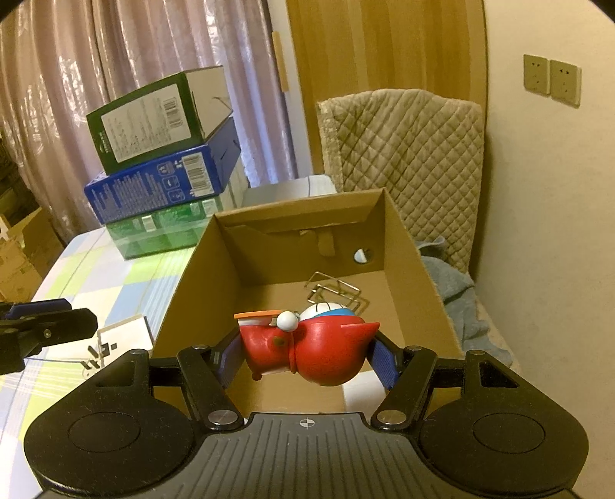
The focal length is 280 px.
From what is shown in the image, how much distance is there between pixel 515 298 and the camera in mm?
660

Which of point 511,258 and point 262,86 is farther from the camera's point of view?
point 262,86

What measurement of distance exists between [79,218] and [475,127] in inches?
82.76

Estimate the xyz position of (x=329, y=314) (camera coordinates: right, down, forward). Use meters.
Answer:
(0.010, 0.022, 0.128)

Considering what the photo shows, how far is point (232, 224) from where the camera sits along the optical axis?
34.5 cm

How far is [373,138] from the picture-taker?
0.576m

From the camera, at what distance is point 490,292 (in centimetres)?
78.6

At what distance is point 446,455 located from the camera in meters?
0.042

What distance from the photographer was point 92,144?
1.178 metres

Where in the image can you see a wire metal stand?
[338, 291]

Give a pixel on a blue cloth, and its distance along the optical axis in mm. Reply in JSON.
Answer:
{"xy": [457, 291], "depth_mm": 615}

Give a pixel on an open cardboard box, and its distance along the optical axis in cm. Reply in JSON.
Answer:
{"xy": [200, 276], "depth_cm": 28.8}

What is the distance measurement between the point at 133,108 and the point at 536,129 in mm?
803

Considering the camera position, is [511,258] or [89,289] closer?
[89,289]

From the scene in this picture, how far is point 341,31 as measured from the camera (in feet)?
1.505

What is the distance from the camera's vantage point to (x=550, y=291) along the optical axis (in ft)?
1.679

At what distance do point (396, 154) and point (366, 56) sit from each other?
23.8 centimetres

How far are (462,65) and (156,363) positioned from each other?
2.658 feet

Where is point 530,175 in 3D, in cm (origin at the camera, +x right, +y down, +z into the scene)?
(53.6, -21.7, 51.1)

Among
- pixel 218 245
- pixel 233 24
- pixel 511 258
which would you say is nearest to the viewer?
pixel 218 245
